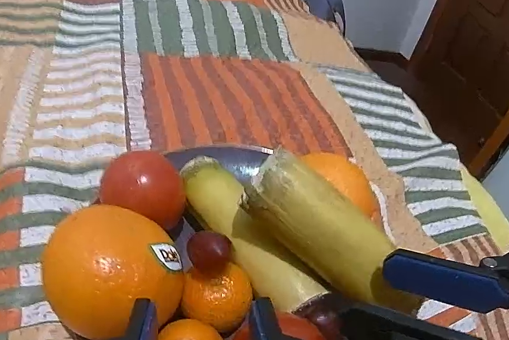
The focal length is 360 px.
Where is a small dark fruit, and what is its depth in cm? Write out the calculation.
Location: (209, 250)
Edges: (208, 231), (208, 274)
Span in pixels = 274 − 231 = 43 px
Physical span ≈ 2.1 cm
Distance = focal length × physical span ÷ span in pixels = 360 × 2.1 ÷ 43 = 17.6 cm
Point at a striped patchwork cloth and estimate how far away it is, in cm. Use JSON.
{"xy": [16, 112], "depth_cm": 26.2}
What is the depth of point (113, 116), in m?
0.281
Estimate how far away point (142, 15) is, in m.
0.403
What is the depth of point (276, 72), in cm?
36.5
